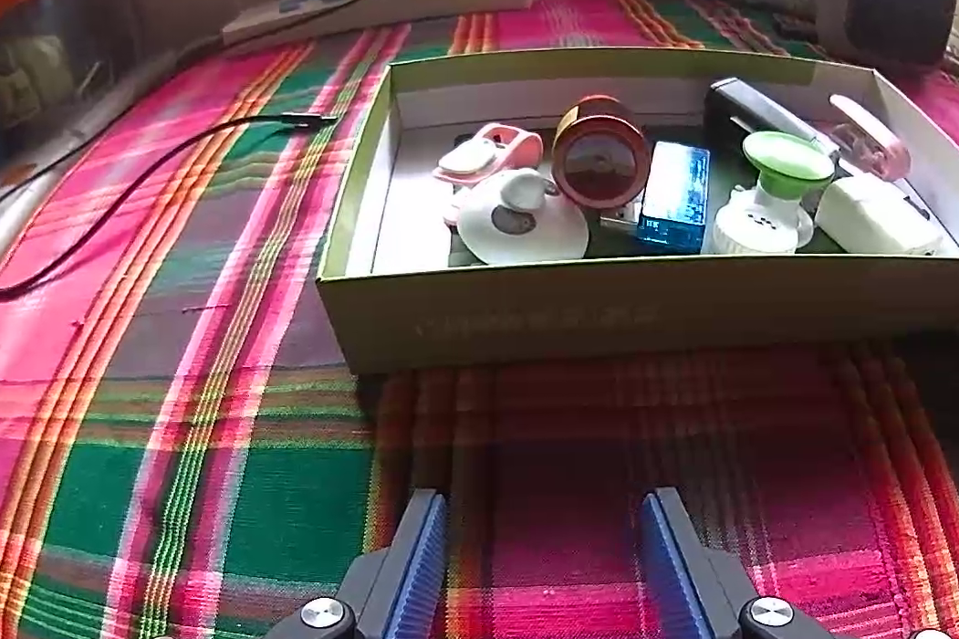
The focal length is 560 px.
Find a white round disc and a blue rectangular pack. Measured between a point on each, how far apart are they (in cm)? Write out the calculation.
White round disc: at (520, 220), depth ≈ 16.2 cm
Blue rectangular pack: at (675, 195), depth ≈ 17.9 cm
Gap across the image ≈ 5.3 cm
Depth gap = 17.9 - 16.2 = 1.7 cm
Distance = sqrt(gap across the image^2 + depth gap^2) = sqrt(5.3^2 + 1.7^2) = 5.6 cm
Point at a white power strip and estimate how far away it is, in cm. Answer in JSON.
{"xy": [379, 1], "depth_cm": 36.0}
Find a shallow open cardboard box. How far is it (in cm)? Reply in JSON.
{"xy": [680, 307], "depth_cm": 14.0}
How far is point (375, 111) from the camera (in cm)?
19.2
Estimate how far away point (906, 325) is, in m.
0.156
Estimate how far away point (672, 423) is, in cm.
14.3
